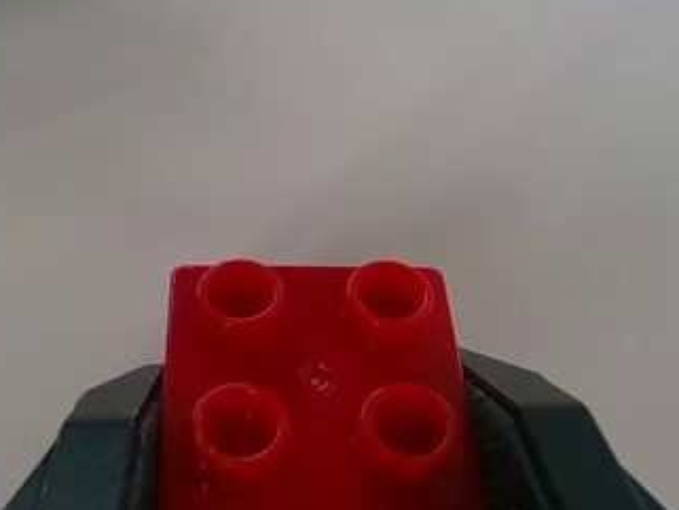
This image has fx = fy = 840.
**Question:** Work out how far the red cube at (316, 458) is from the camera's viewpoint. Report lengths in mm. Return JSON.
**Answer:** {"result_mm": 77}

**Question:** what depth is the surface at (235, 500) at
Report lengths in mm. Return JSON.
**Answer:** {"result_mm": 74}

**Question:** For this image, determine the depth of the surface at (322, 223). Report lengths in mm. Return JSON.
**Answer:** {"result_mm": 153}

**Question:** How far is the surface at (394, 447) from where the picture was taken? Report lengths in mm. Return JSON.
**Answer:** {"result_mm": 79}

**Question:** Need depth of the surface at (195, 314) from the camera. Report lengths in mm. Return JSON.
**Answer:** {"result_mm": 87}

**Question:** Q: distance between the red cube at (316, 458) and the surface at (394, 447)? Report lengths in mm. Return JSON.
**Answer:** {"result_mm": 8}

